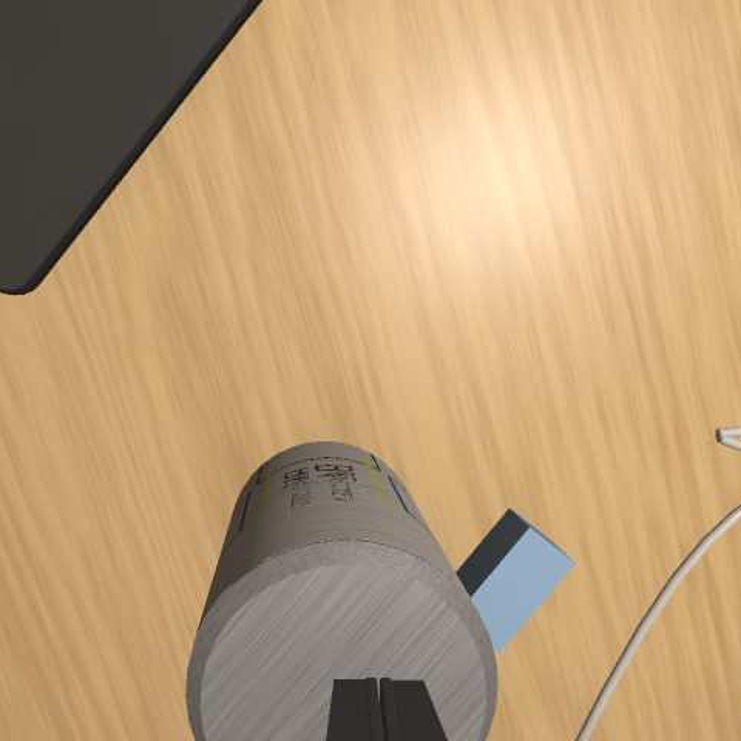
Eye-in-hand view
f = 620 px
Operator: how far should the hand go to the side and up or down to be in front of the can
Give it in centimetres. Tell me briefly.
Robot: Shift it 1.0 centimetres left and 1.8 centimetres up.
Operator: Robot, how far are your fingertips from the phone? Give it in centimetres. Tell me briefly.
Robot: Looks like 21.7 centimetres.
Operator: Is the block less than 20 centimetres from the gripper's fingertips? Yes or no?
Robot: Yes
Operator: According to the camera on the gripper, do we move up or down to point at point (x=462, y=131)? Tell me briefly.
Robot: Should be up.
Operator: Sideways adjustment for point (x=462, y=131)? Give it in centimetres. Tell me briefly.
Robot: Maybe 4.0 centimetres right.
Operator: What's the along-axis gap between the gripper tips and the can? Give it in centimetres. Tell me briefly.
Robot: Approximately 1.0 centimetres.
